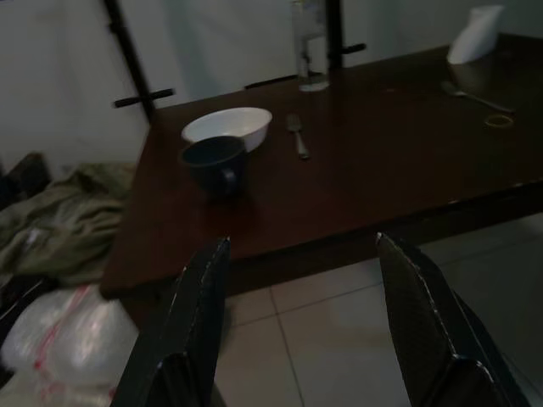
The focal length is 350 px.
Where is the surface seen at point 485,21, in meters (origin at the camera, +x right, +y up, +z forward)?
(0.501, 0.433, 0.822)

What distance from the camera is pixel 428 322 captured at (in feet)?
0.250

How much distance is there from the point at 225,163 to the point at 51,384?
977 millimetres

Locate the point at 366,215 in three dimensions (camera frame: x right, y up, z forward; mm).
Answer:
(105, -15, 396)

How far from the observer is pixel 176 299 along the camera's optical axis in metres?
0.078

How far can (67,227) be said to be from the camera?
3.275 ft

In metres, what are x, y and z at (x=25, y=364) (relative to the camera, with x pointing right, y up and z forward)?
(-0.682, -0.439, 0.939)

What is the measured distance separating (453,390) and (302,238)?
12.26 inches

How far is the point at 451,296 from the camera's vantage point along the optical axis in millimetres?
78

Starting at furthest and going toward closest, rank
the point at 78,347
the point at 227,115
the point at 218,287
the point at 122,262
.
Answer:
the point at 78,347
the point at 227,115
the point at 122,262
the point at 218,287

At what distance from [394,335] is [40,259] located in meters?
1.109

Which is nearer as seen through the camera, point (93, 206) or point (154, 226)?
point (154, 226)

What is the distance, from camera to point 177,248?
1.338ft

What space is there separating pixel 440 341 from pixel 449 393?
0.035 ft

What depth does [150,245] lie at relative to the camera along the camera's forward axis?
0.421m

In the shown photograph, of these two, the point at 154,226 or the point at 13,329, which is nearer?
the point at 154,226

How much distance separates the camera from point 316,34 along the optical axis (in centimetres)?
73.8

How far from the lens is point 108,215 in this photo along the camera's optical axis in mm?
1005

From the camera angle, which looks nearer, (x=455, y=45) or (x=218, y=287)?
(x=218, y=287)

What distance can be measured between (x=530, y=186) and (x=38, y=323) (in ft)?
3.821

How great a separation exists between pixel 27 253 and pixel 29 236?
4.9 centimetres

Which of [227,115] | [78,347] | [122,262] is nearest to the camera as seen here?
[122,262]

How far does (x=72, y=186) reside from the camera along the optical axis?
115.0 cm
